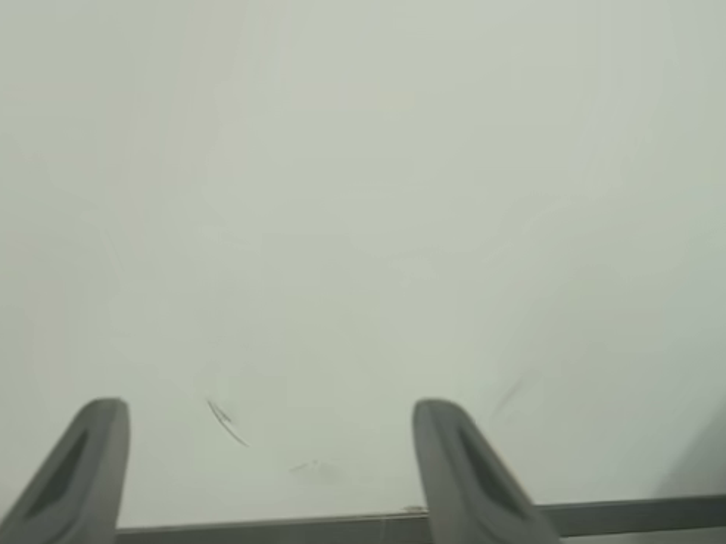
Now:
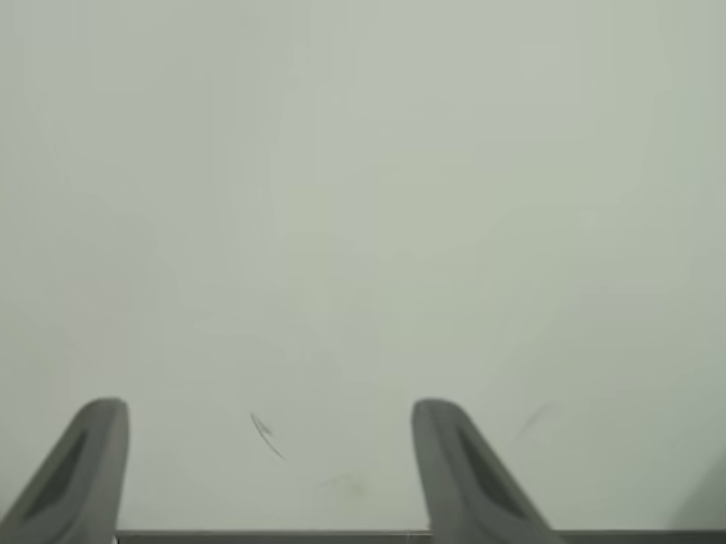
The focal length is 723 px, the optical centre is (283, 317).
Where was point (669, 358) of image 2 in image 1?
[655, 322]
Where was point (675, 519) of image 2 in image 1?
[661, 487]
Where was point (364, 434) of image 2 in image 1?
[334, 416]
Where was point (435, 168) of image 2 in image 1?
[399, 126]
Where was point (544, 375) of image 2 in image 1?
[523, 345]
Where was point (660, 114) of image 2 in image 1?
[644, 56]
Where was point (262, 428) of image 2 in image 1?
[224, 416]
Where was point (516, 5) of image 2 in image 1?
out of view
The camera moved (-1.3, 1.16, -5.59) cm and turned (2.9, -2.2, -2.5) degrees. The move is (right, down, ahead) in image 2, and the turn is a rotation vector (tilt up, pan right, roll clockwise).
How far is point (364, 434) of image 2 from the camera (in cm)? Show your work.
Same point in image 1: (334, 416)
Lens distortion: small
With the camera's turn undone = (334, 416) rotated by (-2.9, 2.2, 2.5) degrees = (357, 457)
Shift in y = 457 - 434 = 23 px
Pixels from centre = 457 - 317 = 140 px
Depth = (focal length × move down - pixels from centre × move ahead) / shift = (723 × 1.16 - 140 × (-5.59)) / 23 = (838.68 - (-782.6)) / 23 = 1621.28 / 23 = 70.5 cm
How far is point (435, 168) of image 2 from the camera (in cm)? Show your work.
Same point in image 1: (399, 126)
Lens distortion: small
With the camera's turn undone = (399, 126) rotated by (-2.9, 2.2, 2.5) degrees = (434, 169)
Shift in x = 434 - 435 = -1 px, too small to triangulate
Depth by eye ≈ 57.6 cm
